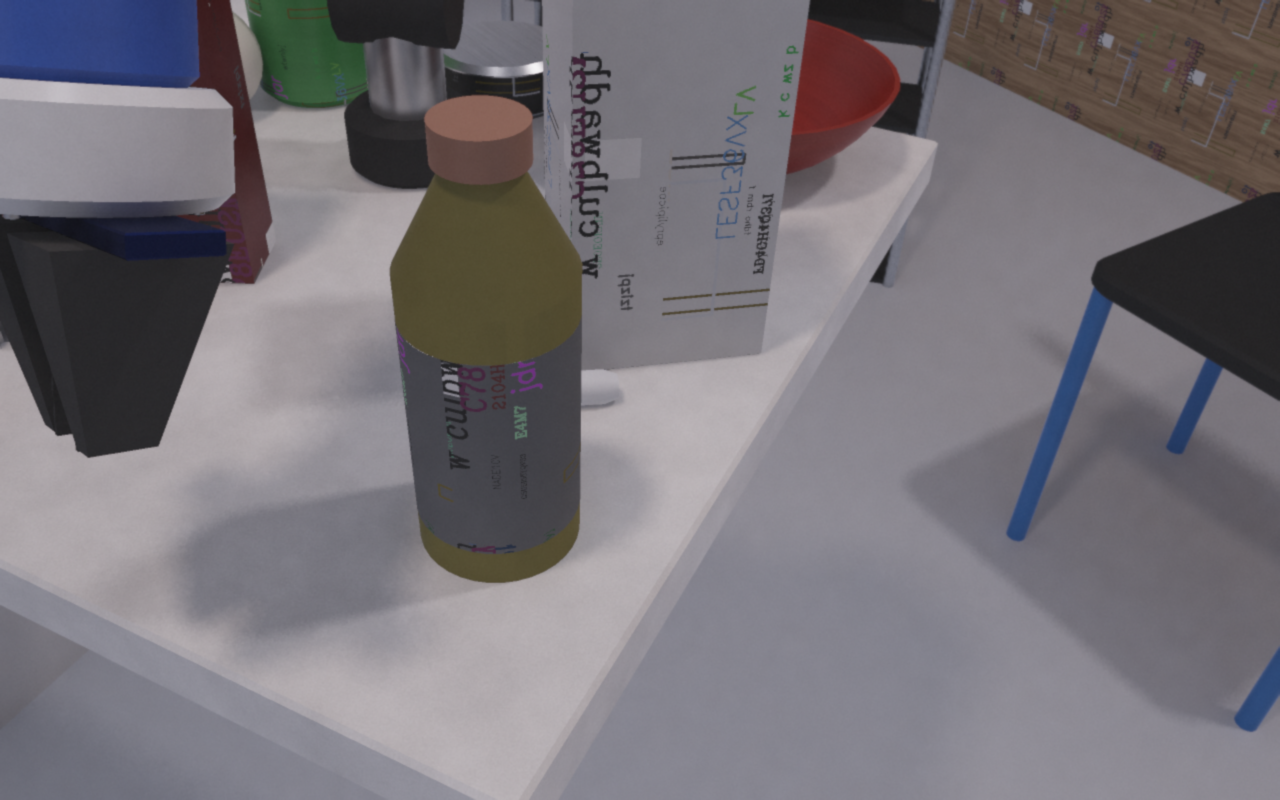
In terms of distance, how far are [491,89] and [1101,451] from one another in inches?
56.16

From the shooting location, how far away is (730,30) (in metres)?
0.40

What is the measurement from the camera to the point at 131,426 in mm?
283

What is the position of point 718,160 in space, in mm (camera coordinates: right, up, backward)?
(31, 94, -430)

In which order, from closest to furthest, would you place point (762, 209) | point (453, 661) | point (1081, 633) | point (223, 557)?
point (453, 661) → point (223, 557) → point (762, 209) → point (1081, 633)

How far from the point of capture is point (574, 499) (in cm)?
38.7

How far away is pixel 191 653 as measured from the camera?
1.173 ft

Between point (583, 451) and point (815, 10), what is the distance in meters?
1.69

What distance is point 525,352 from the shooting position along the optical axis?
32.6 cm

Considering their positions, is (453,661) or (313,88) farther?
(313,88)

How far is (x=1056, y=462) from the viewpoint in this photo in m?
1.75

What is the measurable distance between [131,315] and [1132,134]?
2.80m

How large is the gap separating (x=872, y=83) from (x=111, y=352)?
0.50 meters

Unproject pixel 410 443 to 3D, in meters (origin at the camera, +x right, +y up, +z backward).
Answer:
(-0.077, -0.015, -0.369)

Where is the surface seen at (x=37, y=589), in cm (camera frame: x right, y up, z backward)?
(-20.9, -6.6, -38.0)

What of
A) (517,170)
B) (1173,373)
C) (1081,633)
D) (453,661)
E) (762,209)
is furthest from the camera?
(1173,373)

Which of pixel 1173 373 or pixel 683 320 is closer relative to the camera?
pixel 683 320

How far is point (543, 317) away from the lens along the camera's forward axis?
0.32 meters

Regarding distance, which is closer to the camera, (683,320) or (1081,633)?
(683,320)

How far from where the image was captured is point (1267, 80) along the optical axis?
2.35 m

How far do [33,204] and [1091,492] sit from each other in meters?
1.69

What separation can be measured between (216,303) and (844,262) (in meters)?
0.31

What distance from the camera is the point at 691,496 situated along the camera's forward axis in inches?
16.69
